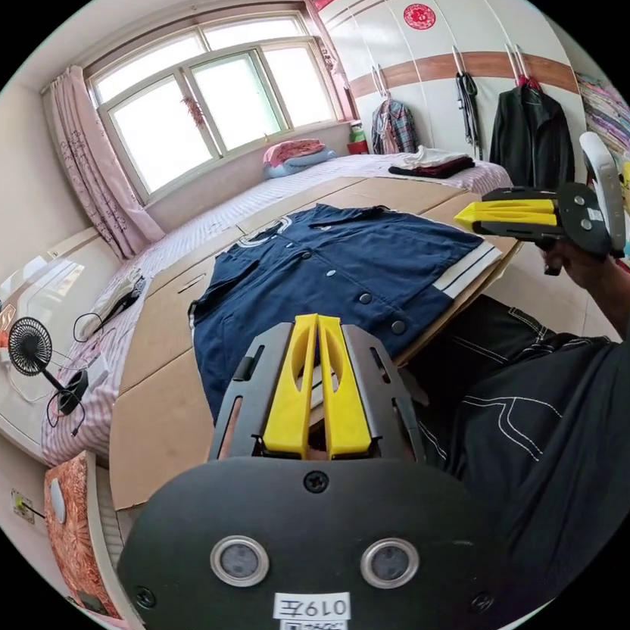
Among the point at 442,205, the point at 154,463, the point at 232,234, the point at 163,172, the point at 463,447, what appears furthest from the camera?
the point at 163,172

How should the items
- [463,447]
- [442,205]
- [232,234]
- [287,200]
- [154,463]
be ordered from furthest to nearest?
[287,200] > [232,234] > [442,205] > [154,463] > [463,447]

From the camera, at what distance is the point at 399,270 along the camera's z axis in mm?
444

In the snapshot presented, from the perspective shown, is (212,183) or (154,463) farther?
(212,183)

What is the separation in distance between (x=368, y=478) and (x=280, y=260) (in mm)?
631

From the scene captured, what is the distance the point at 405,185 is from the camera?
0.878m

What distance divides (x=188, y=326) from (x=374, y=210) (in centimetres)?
71.7

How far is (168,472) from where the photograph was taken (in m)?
0.261

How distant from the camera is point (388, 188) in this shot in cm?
91.7

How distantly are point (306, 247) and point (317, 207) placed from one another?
390mm

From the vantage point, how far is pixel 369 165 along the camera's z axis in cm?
156.0

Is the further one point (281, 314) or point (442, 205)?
point (442, 205)

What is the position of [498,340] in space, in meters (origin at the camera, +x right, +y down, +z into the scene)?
(0.344, 0.046, 0.311)

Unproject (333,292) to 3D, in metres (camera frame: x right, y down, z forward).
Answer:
(0.039, -0.048, 0.450)

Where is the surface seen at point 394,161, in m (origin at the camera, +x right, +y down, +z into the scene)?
(0.672, -1.288, 1.461)

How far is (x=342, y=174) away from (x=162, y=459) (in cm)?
196.0

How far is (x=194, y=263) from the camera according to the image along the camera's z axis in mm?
963

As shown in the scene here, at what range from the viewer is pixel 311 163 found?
227.9 cm

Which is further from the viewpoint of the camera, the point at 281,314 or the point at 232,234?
the point at 232,234

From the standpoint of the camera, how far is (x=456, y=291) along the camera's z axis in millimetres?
365

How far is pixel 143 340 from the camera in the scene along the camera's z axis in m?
0.600

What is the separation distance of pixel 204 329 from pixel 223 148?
335.5 cm

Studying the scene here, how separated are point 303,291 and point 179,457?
16.69 inches
